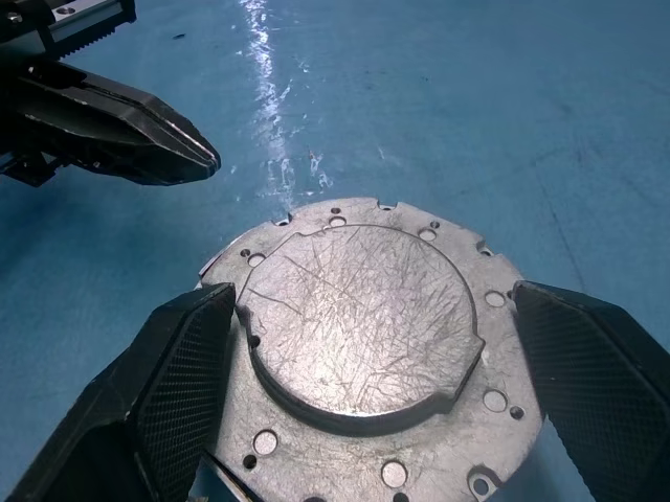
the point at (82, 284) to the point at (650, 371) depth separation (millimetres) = 102
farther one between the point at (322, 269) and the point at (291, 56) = point at (291, 56)
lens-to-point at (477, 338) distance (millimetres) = 94
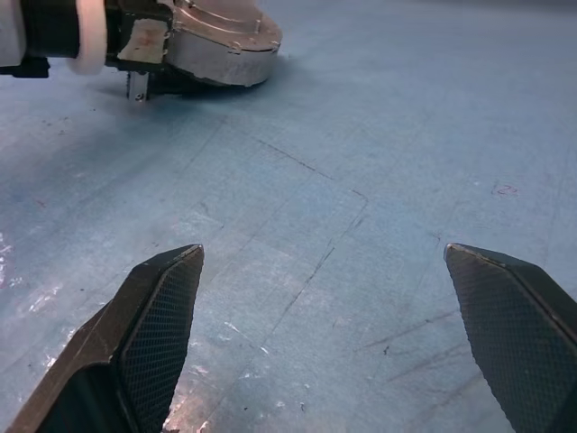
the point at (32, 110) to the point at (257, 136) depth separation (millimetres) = 41
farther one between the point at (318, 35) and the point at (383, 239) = point at (318, 35)
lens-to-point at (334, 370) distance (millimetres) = 125
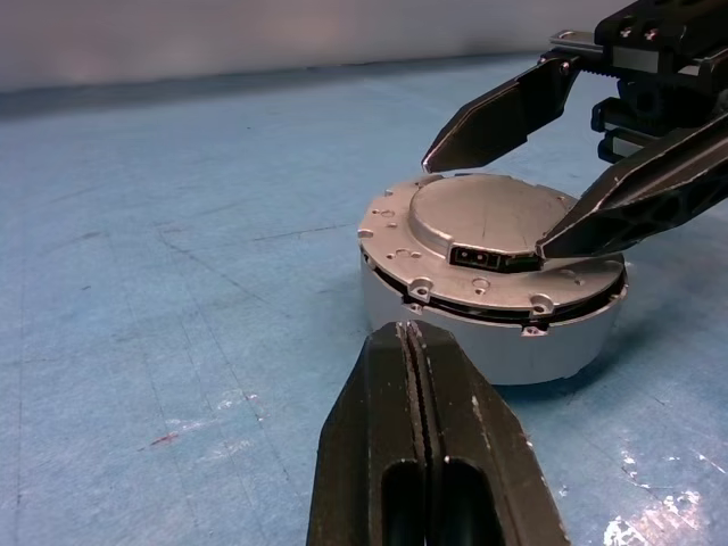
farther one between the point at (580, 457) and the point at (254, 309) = point at (254, 309)
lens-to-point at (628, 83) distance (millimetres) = 167
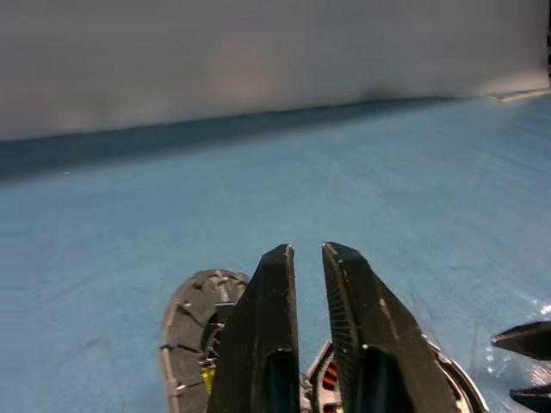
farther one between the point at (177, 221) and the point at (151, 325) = point at (177, 221)
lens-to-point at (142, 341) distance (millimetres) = 235
